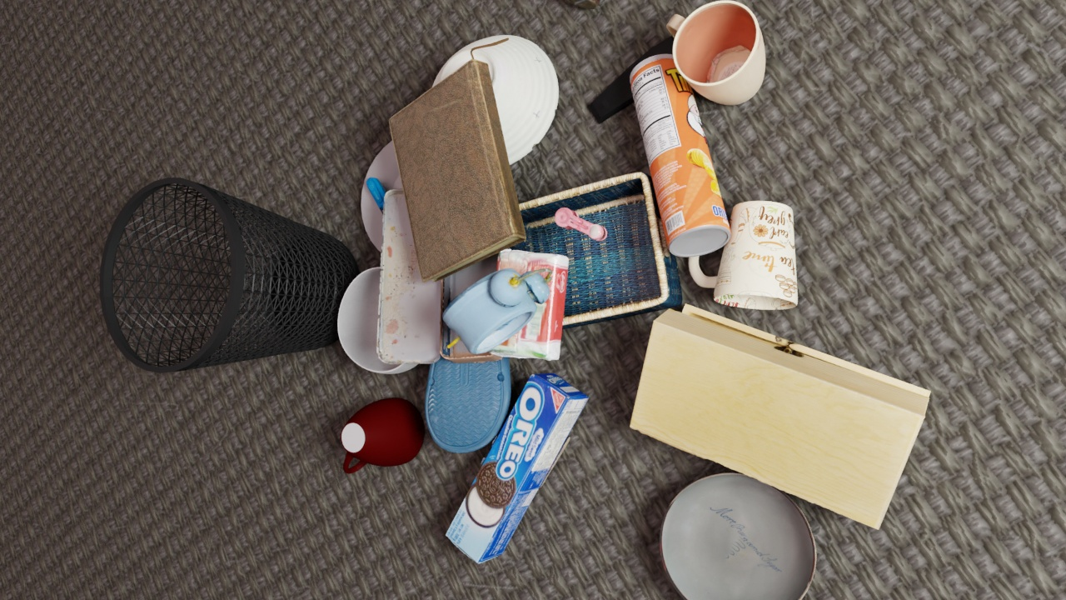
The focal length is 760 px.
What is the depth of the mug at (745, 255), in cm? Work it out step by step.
Opposite edges: (688, 258), (796, 258)
Physical size parallel to the image plane ≈ 11.1 cm
Size in pixels = 796 - 688 = 108 px
Distance from the camera = focal length × physical size / size in pixels = 760 × 11.1 / 108 = 78.1 cm
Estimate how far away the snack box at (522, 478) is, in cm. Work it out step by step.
Opposite edges: (564, 380), (468, 557)
Physical size parallel to the image plane ≈ 23.2 cm
Size in pixels = √((564 - 468)² + (557 - 380)²) = 201 px
Distance from the camera = focal length × physical size / size in pixels = 760 × 23.2 / 201 = 87.7 cm
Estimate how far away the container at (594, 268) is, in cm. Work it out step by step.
Opposite edges: (515, 247), (655, 210)
Physical size parallel to the image plane ≈ 16.1 cm
Size in pixels = √((655 - 515)² + (247 - 210)²) = 145 px
Distance from the camera = focal length × physical size / size in pixels = 760 × 16.1 / 145 = 84.4 cm
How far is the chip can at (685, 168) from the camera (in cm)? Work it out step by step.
Opposite edges: (650, 56), (703, 255)
Physical size parallel to the image plane ≈ 21.3 cm
Size in pixels = √((703 - 650)² + (255 - 56)²) = 206 px
Distance from the camera = focal length × physical size / size in pixels = 760 × 21.3 / 206 = 78.6 cm
